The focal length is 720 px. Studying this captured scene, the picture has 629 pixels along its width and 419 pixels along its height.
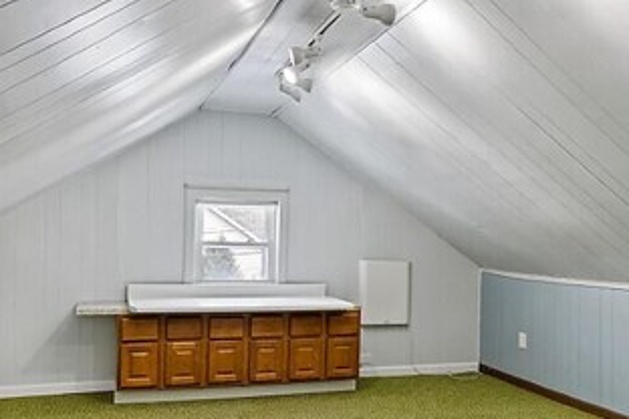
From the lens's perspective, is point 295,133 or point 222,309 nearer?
point 222,309

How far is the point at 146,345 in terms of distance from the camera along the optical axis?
5.13 meters

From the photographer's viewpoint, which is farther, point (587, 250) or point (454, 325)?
point (454, 325)

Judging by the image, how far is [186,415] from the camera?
4850 millimetres

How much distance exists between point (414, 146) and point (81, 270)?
2.75 m

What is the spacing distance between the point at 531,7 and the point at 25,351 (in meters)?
4.41

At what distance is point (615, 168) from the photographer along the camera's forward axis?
351cm

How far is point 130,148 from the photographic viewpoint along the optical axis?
5.71 meters

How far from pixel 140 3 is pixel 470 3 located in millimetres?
1497

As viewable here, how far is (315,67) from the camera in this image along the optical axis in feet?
14.5

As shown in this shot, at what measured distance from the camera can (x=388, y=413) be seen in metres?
5.00

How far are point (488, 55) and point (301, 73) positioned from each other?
1.36 m

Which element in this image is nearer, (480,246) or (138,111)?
(138,111)

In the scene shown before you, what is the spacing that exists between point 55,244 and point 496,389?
369cm

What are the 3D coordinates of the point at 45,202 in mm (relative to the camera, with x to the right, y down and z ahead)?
(-2074, -49, 5566)

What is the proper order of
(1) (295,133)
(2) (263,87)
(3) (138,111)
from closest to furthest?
1. (3) (138,111)
2. (2) (263,87)
3. (1) (295,133)

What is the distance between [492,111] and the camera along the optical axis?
3735 millimetres

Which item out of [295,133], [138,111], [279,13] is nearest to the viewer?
[279,13]

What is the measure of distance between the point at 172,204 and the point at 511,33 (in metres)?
3.51

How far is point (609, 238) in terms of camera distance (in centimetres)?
430

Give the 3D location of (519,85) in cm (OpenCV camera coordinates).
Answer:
(93, -56, 336)

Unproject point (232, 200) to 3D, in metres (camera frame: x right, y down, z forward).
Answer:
(-0.68, -0.07, 6.05)

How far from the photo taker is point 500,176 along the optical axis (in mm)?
4421
